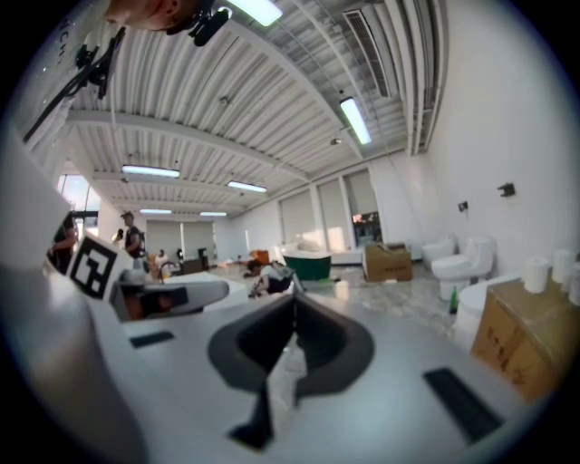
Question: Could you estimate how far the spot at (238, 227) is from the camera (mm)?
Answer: Approximately 6269 mm.

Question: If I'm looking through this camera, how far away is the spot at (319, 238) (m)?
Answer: The depth is 4.226 m.

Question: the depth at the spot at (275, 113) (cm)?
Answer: It's about 177.8 cm away.

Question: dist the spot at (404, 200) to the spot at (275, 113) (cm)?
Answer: roughly 322.1 cm

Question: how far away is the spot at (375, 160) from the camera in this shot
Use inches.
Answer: Somewhere near 119.6 in.

